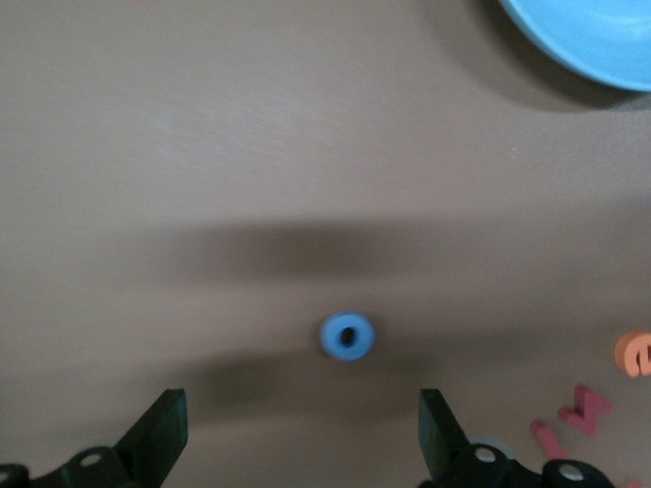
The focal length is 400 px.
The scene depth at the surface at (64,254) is 18.7 cm.
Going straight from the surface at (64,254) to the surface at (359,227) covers 14.4 cm.
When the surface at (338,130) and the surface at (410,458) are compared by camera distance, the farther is the surface at (410,458).
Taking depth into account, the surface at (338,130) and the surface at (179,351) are 13.7 cm apart.
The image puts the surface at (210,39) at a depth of 18.0 cm.
